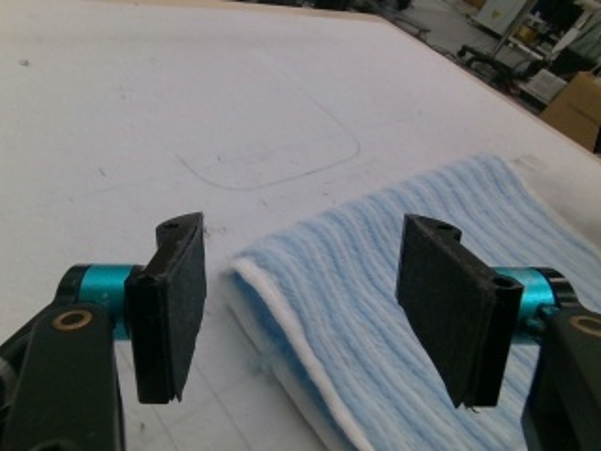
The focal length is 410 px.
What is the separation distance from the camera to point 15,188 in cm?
16.1

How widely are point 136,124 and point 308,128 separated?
122 millimetres

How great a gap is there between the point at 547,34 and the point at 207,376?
423.7 cm

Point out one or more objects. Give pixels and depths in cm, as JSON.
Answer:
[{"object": "towel", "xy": [363, 280], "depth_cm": 19.7}]

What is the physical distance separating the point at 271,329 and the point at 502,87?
3.49 m

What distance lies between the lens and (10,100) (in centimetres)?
19.7

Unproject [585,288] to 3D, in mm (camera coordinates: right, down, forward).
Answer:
(182, 41, 278)

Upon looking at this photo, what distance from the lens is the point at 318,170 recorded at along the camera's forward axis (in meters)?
0.26

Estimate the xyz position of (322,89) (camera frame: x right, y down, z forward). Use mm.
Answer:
(18, -117, 352)

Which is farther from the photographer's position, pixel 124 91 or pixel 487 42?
pixel 487 42

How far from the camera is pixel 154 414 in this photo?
0.12 meters

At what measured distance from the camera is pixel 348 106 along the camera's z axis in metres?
0.35

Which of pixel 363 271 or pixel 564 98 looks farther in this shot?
pixel 564 98

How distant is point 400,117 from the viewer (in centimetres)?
37.2

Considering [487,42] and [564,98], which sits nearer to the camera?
[564,98]

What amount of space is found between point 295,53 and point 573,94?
113.28 inches

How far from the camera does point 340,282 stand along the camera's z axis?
0.615 ft

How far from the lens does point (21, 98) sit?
201mm
